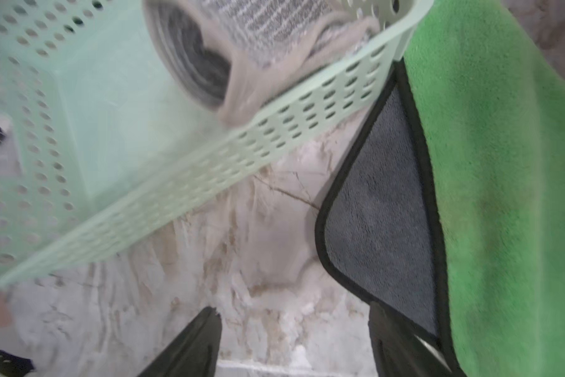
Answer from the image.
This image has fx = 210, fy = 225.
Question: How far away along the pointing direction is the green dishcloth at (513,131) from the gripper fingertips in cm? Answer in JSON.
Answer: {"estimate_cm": 8.5}

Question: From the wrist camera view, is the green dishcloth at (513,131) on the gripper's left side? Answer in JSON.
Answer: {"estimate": false}

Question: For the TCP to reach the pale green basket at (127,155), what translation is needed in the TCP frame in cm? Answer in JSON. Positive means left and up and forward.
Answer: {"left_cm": 17.6, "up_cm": 2.3, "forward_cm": 15.4}

